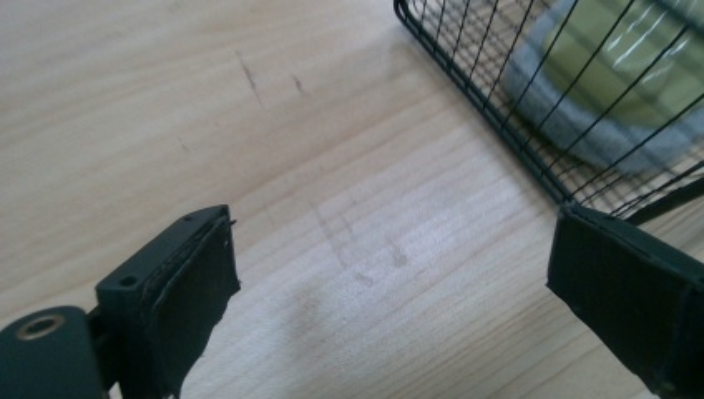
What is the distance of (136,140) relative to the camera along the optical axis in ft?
0.568

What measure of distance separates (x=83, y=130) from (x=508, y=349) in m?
0.215

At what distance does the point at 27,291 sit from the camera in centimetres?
14.6

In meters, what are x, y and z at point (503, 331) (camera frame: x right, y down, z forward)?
(0.056, 0.049, 0.131)

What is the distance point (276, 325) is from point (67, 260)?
9.5cm

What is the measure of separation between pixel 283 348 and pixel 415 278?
57 mm

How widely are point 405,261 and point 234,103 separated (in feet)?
0.371

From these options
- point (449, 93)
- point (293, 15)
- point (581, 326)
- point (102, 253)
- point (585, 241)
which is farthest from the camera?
point (293, 15)

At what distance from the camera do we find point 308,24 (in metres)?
0.198

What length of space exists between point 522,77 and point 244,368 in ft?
0.518

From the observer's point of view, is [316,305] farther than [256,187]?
No

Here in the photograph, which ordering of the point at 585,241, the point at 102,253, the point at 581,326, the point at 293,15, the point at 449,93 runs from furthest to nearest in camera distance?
the point at 293,15
the point at 449,93
the point at 102,253
the point at 581,326
the point at 585,241

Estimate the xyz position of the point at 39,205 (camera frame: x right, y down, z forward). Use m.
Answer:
(-0.141, 0.003, 0.162)

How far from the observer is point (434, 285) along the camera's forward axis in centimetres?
13.9

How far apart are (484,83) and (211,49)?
144 millimetres

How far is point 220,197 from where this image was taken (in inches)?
6.24

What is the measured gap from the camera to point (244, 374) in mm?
130

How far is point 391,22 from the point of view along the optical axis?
195mm

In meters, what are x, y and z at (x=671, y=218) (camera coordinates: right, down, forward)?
(0.129, 0.008, 0.143)

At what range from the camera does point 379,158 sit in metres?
0.162

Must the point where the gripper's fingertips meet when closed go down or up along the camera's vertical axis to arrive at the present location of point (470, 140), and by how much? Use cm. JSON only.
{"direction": "up", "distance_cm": 3.3}

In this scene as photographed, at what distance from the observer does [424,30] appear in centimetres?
18.3

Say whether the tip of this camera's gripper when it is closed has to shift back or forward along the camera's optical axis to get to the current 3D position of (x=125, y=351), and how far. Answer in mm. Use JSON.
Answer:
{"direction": "back", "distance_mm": 52}

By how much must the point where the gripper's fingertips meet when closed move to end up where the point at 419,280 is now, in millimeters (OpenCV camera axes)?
(16, 25, 28)

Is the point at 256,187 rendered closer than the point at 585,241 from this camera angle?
No

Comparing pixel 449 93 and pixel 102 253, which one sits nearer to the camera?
pixel 102 253

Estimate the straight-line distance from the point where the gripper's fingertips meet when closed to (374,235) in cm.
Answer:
3.7
